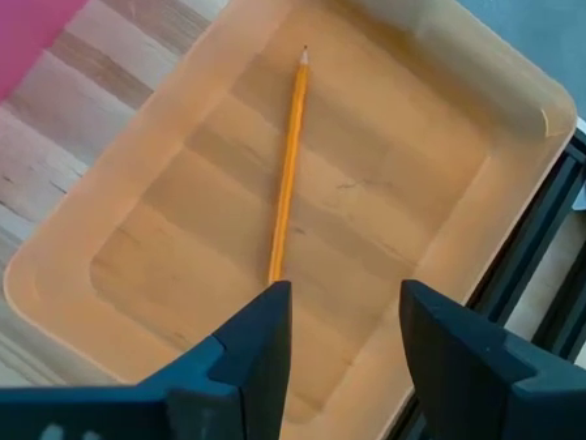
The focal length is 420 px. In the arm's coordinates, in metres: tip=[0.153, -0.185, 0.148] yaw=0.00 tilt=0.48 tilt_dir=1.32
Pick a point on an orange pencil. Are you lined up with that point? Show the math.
Orange pencil: at (286, 172)
Going straight down, the gripper lands at: (293, 282)
Offset right in the image ~ -0.006 m
Offset up in the image ~ 0.068 m
Image right, in the arm's axes = (cos(yaw), sin(yaw)) = (cos(0.00), sin(0.00)) = (1.000, 0.000)
Image up, in the arm's axes = (-sin(yaw), cos(yaw)) = (0.000, 1.000)
Move = offset right * image right + offset up * image up = -0.006 * (1.000, 0.000) + 0.068 * (0.000, 1.000) = (-0.006, 0.068) m
Goal = tip + move = (0.153, -0.185) + (-0.006, 0.068) = (0.147, -0.117) m
Distance to move = sqrt((-0.006)**2 + 0.068**2) = 0.068 m
Lined up (within 0.02 m)? 0.068 >= 0.02, so no
